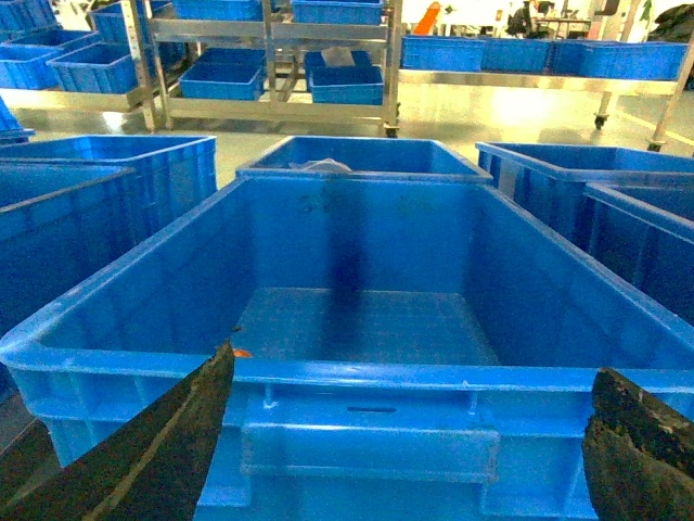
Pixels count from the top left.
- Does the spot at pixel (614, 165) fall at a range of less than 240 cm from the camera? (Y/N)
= Y
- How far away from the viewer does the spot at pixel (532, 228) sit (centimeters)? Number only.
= 38.3
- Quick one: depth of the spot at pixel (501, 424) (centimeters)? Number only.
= 18.2
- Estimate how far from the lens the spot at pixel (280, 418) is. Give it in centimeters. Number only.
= 17.6
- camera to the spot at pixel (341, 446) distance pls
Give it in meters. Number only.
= 0.179
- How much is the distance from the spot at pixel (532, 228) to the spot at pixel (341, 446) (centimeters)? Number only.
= 28.3
